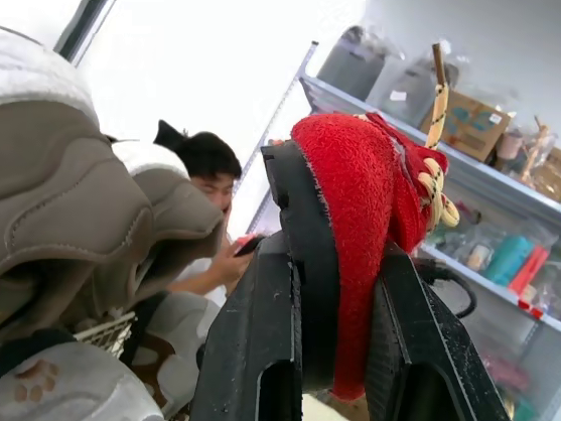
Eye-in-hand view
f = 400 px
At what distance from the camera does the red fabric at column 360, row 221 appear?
7.4 centimetres.
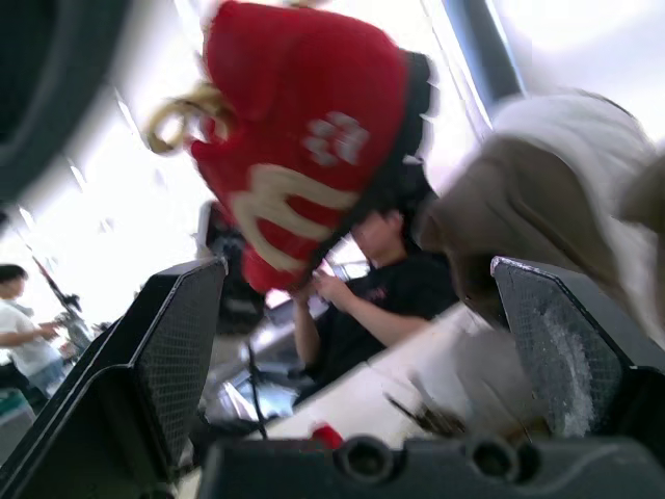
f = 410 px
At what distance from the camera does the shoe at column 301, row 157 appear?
14.2 centimetres.
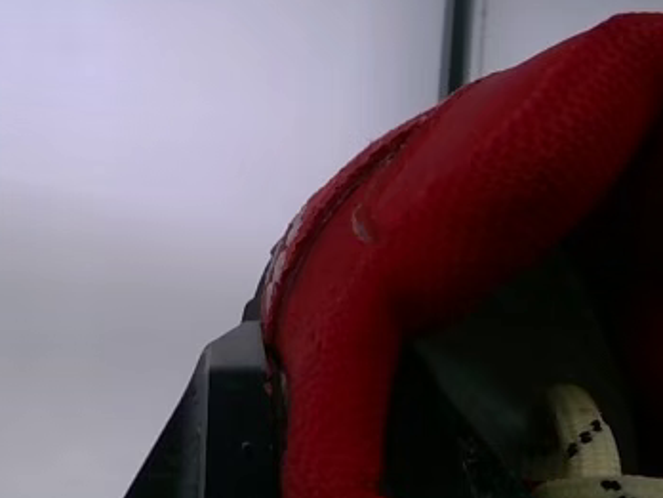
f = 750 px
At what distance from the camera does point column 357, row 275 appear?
6.8 centimetres.
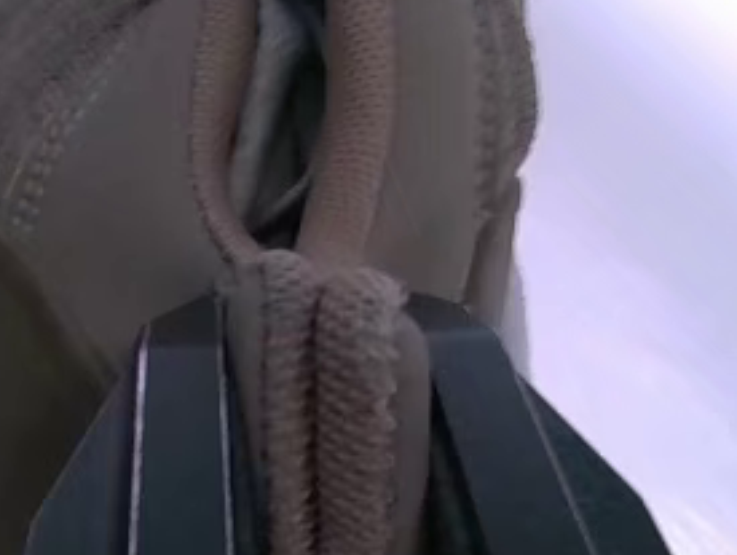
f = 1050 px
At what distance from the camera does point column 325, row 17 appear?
10.5 centimetres.
